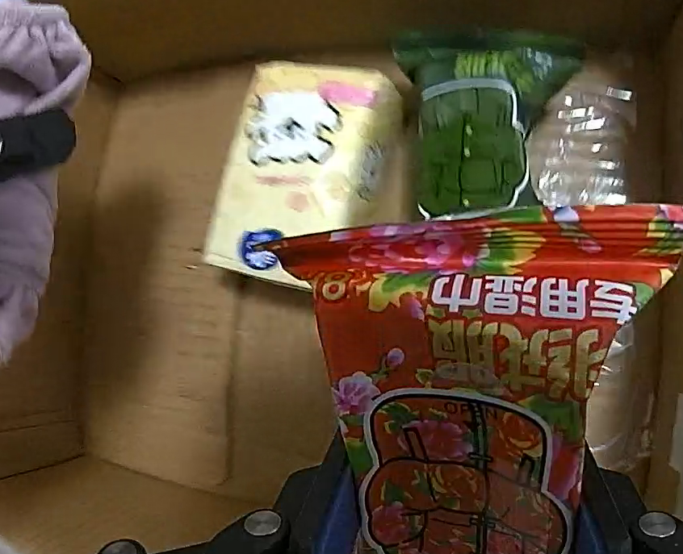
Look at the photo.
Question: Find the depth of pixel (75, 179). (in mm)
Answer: 270 millimetres

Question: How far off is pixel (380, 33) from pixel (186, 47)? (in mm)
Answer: 108 millimetres

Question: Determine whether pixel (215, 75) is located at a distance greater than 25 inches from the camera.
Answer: no

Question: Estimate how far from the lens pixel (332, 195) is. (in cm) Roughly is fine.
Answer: 19 centimetres

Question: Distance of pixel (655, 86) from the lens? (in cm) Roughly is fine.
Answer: 18 centimetres

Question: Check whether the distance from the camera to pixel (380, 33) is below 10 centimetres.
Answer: no

